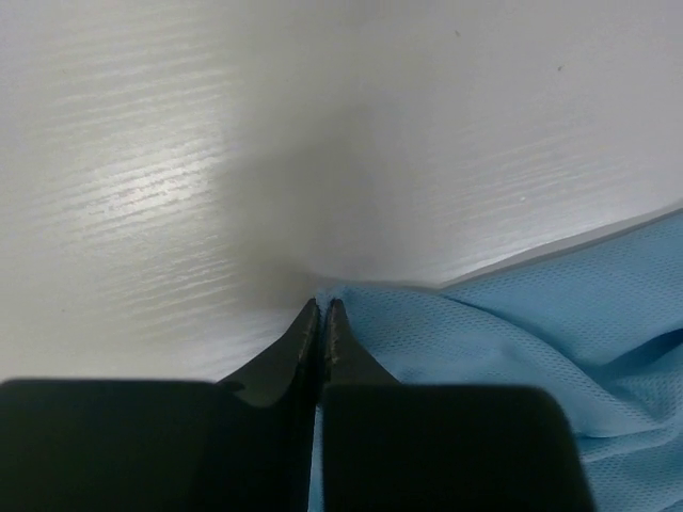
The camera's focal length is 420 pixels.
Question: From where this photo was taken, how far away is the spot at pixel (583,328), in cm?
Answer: Around 16.1 cm

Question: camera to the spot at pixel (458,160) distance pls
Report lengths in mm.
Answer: Around 145 mm

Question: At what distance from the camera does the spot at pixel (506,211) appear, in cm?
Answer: Around 15.4 cm

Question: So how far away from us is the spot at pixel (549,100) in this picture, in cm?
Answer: Around 14.2 cm

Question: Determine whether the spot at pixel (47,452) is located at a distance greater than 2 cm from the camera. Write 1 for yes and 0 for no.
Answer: 1

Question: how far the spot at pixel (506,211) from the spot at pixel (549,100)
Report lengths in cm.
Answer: Around 4.0 cm

